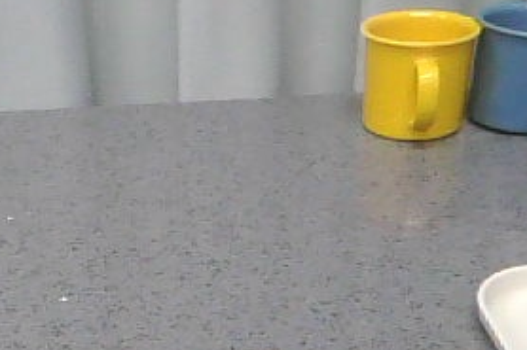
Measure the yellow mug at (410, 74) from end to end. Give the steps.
Real span ≈ 6.8 cm
Opposite edges: (364, 74), (471, 74)
Span in the image = 471 - 364 = 107 px
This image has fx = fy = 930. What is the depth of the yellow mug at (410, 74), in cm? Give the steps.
Distance = focal length × real span / span in the image = 930 × 6.8 / 107 = 59.1 cm
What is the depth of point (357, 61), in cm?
71.0
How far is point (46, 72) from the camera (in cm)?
69.7
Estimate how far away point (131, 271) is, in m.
0.493
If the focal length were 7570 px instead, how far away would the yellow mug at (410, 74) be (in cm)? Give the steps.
Distance = focal length × real span / span in the image = 7570 × 6.8 / 107 = 481.1 cm
